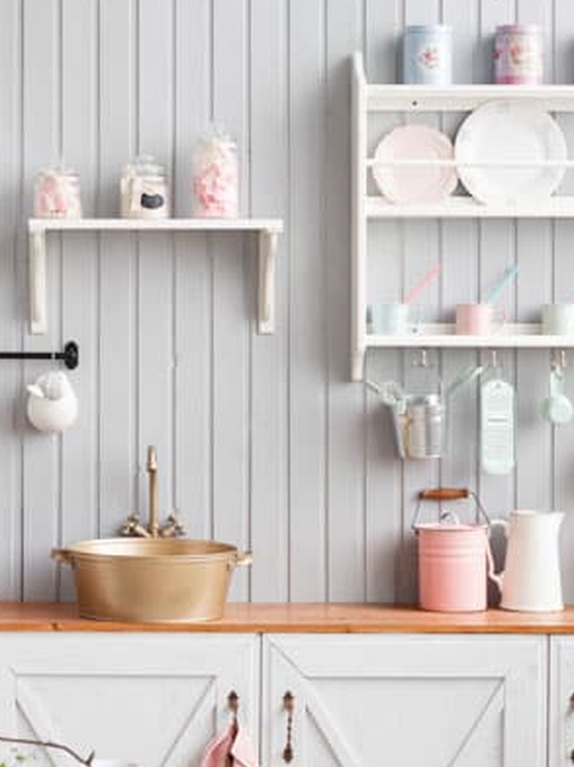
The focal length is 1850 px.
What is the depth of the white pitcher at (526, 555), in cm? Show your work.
Opposite edges: (526, 509), (526, 613)
Actual span ~ 22.9 cm
Span in the image = 613 - 509 = 104 px
Distance from the camera = focal length * actual span / span in the image = 1850 * 22.9 / 104 = 407.4 cm
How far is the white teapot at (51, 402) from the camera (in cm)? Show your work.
Opposite edges: (51, 370), (51, 435)
Actual span ~ 14.6 cm
Span in the image = 435 - 370 = 65 px
Distance from the camera = focal length * actual span / span in the image = 1850 * 14.6 / 65 = 415.5 cm
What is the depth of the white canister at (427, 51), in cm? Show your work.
Opposite edges: (426, 23), (426, 86)
Actual span ~ 14.0 cm
Span in the image = 86 - 23 = 63 px
Distance from the camera = focal length * actual span / span in the image = 1850 * 14.0 / 63 = 411.1 cm
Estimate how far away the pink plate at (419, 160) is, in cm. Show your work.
Opposite edges: (370, 166), (456, 166)
Actual span ~ 19.8 cm
Span in the image = 456 - 370 = 86 px
Distance from the camera = focal length * actual span / span in the image = 1850 * 19.8 / 86 = 425.9 cm
